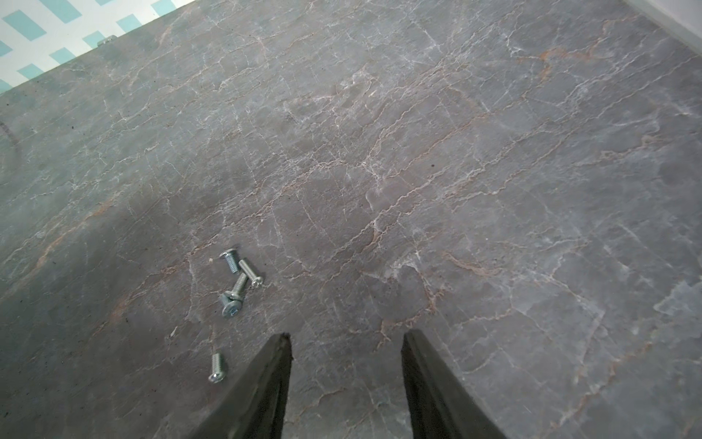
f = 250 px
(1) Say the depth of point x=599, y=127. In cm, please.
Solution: 15.4
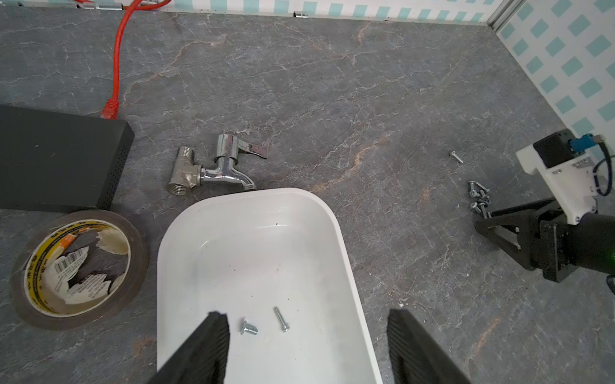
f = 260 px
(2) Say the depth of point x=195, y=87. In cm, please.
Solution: 36.0
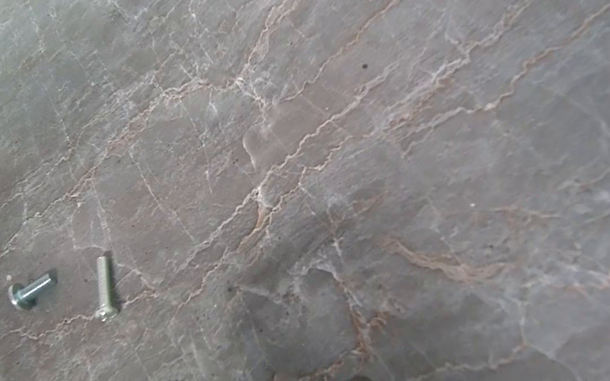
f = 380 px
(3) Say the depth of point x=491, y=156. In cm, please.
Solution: 11.7
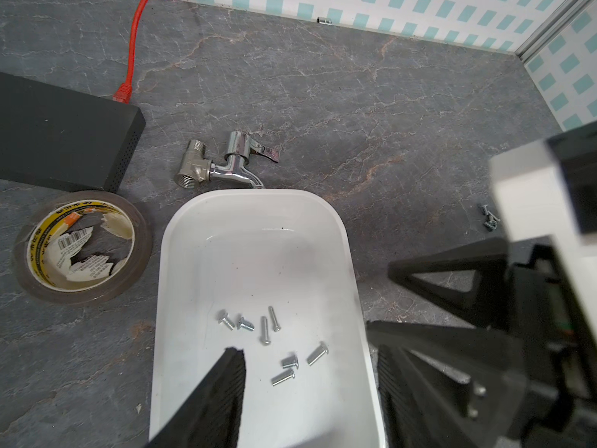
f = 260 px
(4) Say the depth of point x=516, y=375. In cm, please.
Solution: 10.8
